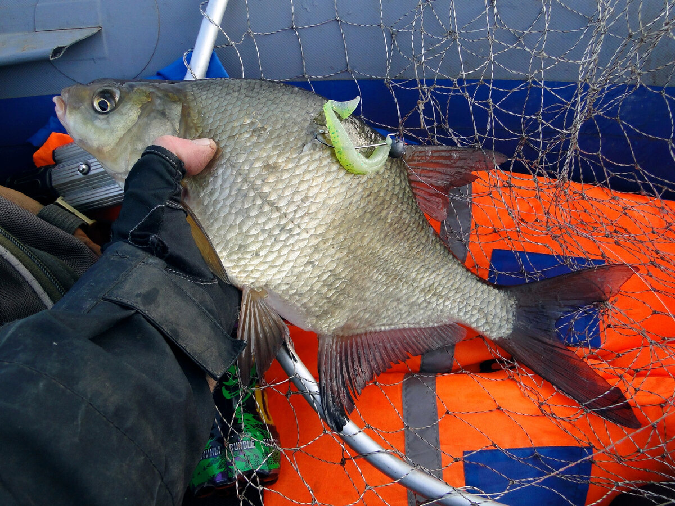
<question>Can you tell how much farther the camera is from pixel (394, 412) than from the green soft plastic lure at (346, 143)? Reply in plain English.</question>
<answer>Roughly 0.073 m farther from the camera.</answer>
<question>Seen from the camera, which is farther off, pixel (468, 316) or pixel (635, 138)? Reply in plain English.</question>
<answer>That would be pixel (635, 138).</answer>
<question>Pixel (635, 138) to the green soft plastic lure at (346, 143), how far? Reply in plain English.</question>
<answer>Looks like 0.299 m.</answer>
<question>Estimate depth: pixel (455, 413). Reply in plain English.</question>
<answer>I'd estimate 0.375 m.</answer>
<question>For the log: distance between pixel (468, 316) and pixel (394, 412)? Reply in plain English.</question>
<answer>0.093 m</answer>
